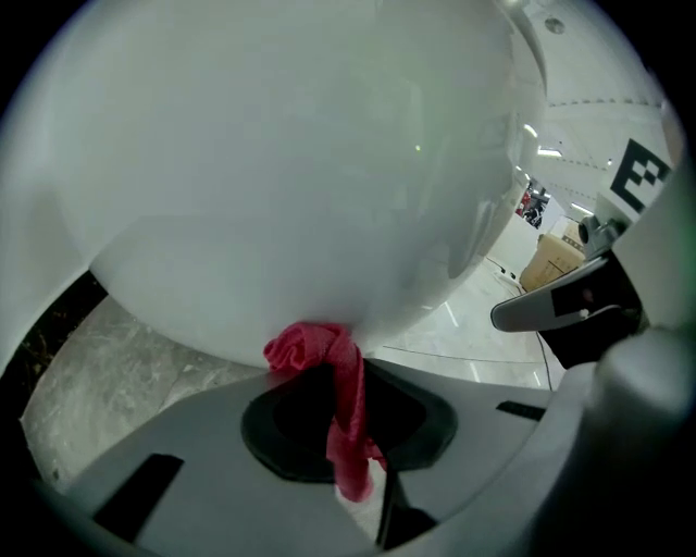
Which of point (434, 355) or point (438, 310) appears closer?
point (434, 355)

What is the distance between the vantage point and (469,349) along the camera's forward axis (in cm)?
36.6

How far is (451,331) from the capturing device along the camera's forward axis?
16.01 inches

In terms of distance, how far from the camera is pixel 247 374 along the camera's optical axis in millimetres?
222

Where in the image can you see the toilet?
[282, 163]

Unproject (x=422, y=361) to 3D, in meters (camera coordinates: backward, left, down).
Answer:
(-0.314, -0.174, 0.178)

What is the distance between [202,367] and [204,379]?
2.2 centimetres

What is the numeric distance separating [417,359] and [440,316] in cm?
19.8

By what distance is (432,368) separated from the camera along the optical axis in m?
0.305

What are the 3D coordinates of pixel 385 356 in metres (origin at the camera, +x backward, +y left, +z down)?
(-0.306, -0.087, 0.154)

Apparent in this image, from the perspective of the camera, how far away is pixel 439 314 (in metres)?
0.448

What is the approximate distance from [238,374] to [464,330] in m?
0.578

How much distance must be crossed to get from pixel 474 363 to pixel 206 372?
1.948 ft

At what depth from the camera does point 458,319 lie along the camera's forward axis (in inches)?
17.78

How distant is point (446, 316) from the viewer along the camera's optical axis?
0.450 meters

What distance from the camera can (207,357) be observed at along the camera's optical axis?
0.219 m
